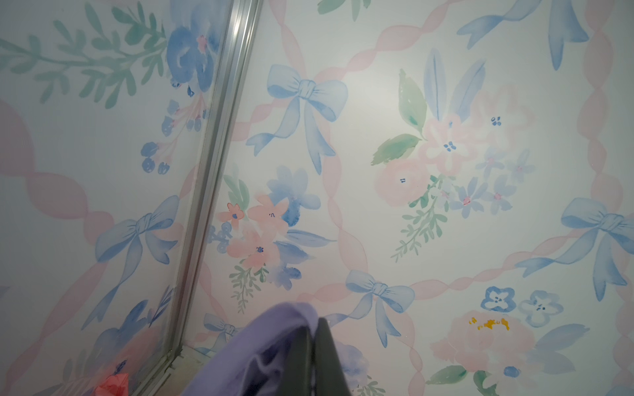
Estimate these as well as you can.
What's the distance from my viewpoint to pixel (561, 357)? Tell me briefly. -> Close to 44.1 cm.
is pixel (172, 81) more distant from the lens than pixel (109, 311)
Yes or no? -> no
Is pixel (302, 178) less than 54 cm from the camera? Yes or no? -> yes
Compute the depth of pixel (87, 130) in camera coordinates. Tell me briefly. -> Close to 21.5 cm.
